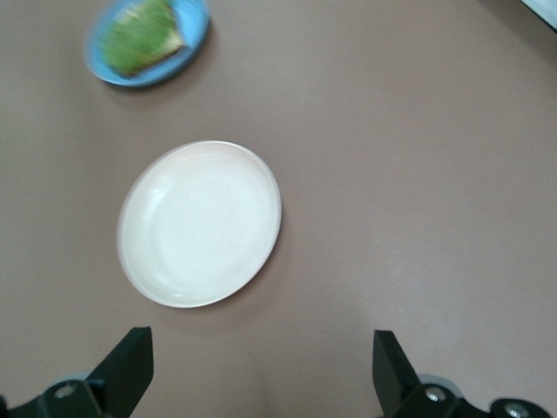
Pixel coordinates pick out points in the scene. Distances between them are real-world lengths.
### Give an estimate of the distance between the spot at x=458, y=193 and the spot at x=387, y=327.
I'd say 15.5 cm.

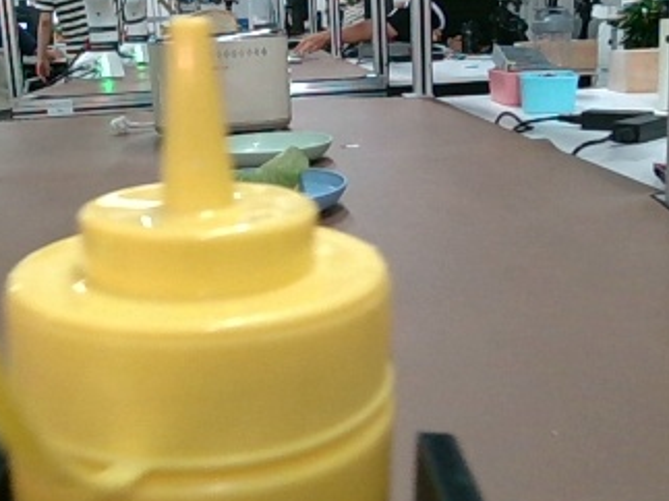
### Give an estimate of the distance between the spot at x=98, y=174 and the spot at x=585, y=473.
I'd say 87.9 cm.

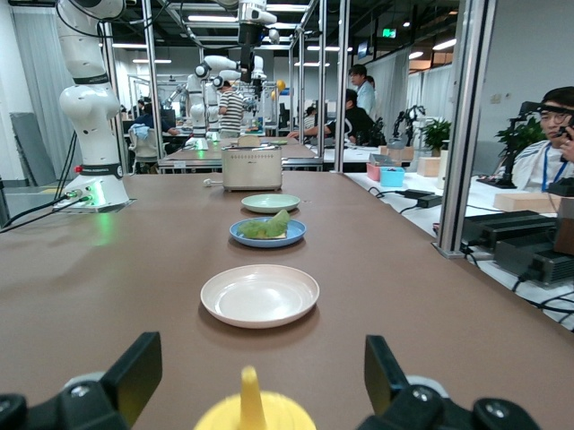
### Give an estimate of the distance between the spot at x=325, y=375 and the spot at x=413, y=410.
I'd say 35.9 cm.

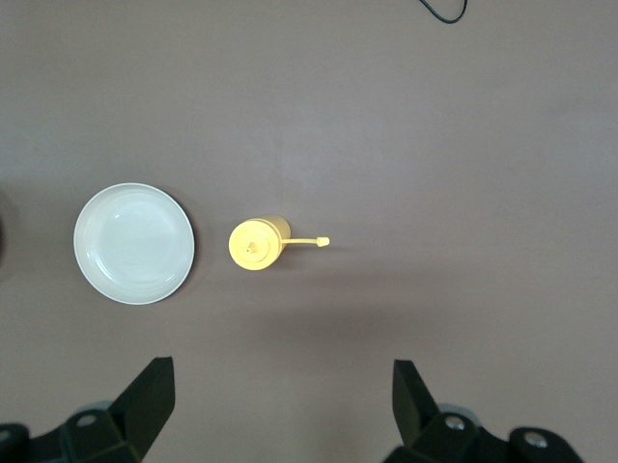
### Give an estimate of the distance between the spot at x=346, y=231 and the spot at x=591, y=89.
I'd say 44.7 cm.

